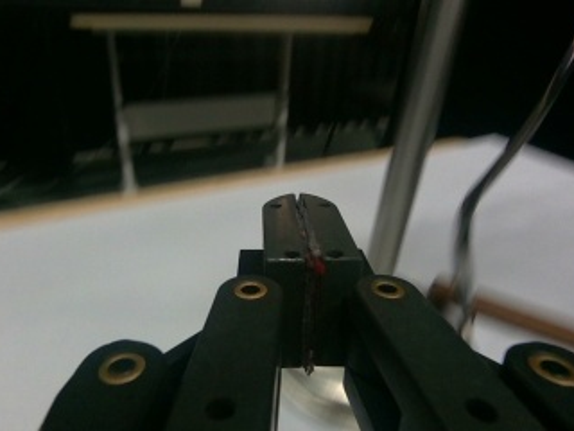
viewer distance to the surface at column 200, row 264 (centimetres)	32.9
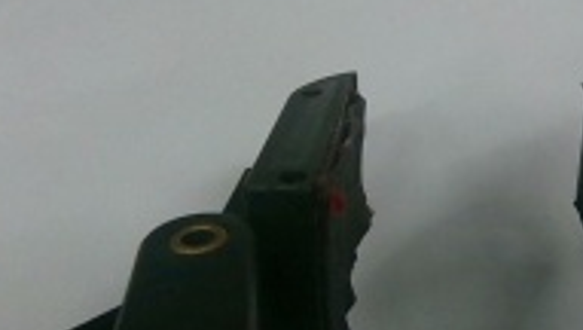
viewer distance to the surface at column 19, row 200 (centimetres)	14.3
